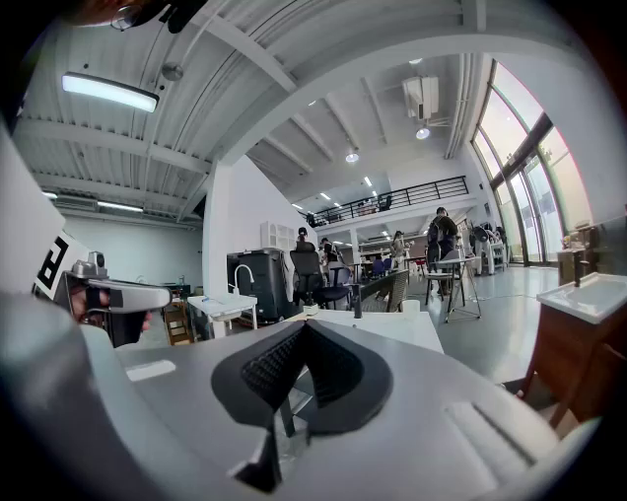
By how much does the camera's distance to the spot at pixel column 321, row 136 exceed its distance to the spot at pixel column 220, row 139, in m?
3.85 metres
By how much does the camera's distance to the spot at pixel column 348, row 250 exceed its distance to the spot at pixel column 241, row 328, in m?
5.95 metres
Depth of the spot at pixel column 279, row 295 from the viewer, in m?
1.87 metres
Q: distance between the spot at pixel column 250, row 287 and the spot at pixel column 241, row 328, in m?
0.56 metres
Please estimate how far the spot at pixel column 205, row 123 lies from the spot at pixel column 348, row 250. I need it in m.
7.29 metres
